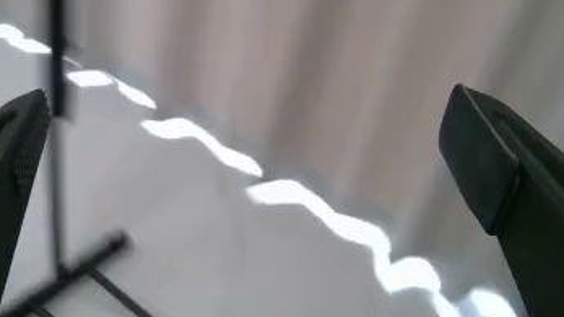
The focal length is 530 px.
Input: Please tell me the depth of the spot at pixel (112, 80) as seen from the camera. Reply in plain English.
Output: The spot at pixel (112, 80) appears at a camera distance of 5.7 feet.
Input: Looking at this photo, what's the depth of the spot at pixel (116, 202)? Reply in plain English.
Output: The distance from the camera to the spot at pixel (116, 202) is 4.5 feet.
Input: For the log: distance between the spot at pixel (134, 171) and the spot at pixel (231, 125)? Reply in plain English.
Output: In the real scene, the spot at pixel (134, 171) and the spot at pixel (231, 125) are separated by 1.0 feet, point to point.
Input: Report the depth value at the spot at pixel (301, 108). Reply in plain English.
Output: The spot at pixel (301, 108) appears at a camera distance of 4.5 feet.
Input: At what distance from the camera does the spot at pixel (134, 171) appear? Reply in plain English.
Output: The spot at pixel (134, 171) appears at a camera distance of 4.8 feet.
